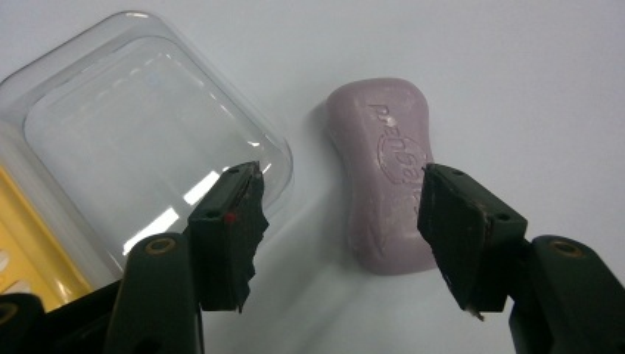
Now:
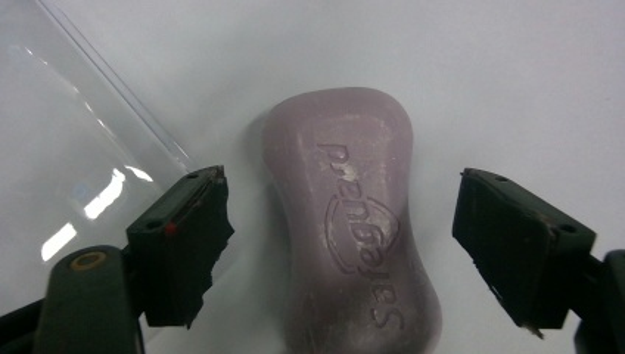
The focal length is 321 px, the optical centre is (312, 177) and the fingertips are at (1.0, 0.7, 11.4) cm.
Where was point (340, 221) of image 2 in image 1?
[387, 151]
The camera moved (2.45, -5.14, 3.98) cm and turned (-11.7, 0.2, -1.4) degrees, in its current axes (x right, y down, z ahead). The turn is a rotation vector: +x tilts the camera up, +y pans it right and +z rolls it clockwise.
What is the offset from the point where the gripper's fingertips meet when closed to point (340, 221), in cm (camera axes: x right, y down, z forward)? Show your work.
Match in image 1: (387, 151)
Lens distortion: small
With the camera's turn undone = (387, 151) rotated by (11.7, -0.2, 1.4) degrees = (390, 85)
Disparity in y = 85 − 221 = -136 px
Pixels from centre = 85 − 177 = -92 px
Depth = (focal length × move down − pixels from centre × move ahead) ÷ disparity = (321 × (-5.14) − (-92) × 3.98) ÷ (-136) = (-1649.94 − (-366.16)) ÷ (-136) = -1283.78 ÷ (-136) = 9.4 cm
Right of the camera = (x − centre x) × depth ÷ focal length = (340 − 312) × 9.4 ÷ 321 = 0.8 cm
Down from the camera = (y − centre y) × depth ÷ focal length = (221 − 177) × 9.4 ÷ 321 = 1.3 cm
Offset = (right, down, depth) − fingertips = (0.8, 1.3, 9.4) − (1.0, 0.7, 11.4) = (-0.2, 0.6, -2.0) cm
Between the fingers? yes
